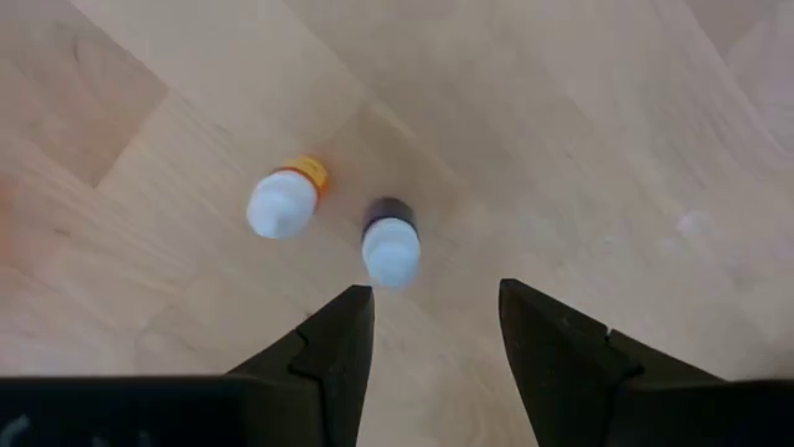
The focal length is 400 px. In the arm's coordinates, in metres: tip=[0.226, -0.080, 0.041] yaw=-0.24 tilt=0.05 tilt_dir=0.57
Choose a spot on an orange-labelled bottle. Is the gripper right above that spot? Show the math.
Orange-labelled bottle: at (284, 203)
Spot straight below the gripper: (423, 236)
Gap right in the picture ≈ -0.041 m
Gap up in the picture ≈ 0.024 m
Picture right, in the arm's axes = (cos(yaw), sin(yaw)) = (cos(-0.24), sin(-0.24)) = (0.971, -0.238)
Picture up, in the arm's axes = (-sin(yaw), cos(yaw)) = (0.238, 0.971)
Move = gap right × picture right + gap up × picture up = -0.041 × (0.971, -0.238) + 0.024 × (0.238, 0.971) = (-0.034, 0.033) m
New position = tip + move = (0.226, -0.080) + (-0.034, 0.033) = (0.192, -0.047) m
Distance to move = √((-0.034)² + 0.033²) = 0.047 m
Lined up (within 0.02 m)? 0.047 ≥ 0.02, so no
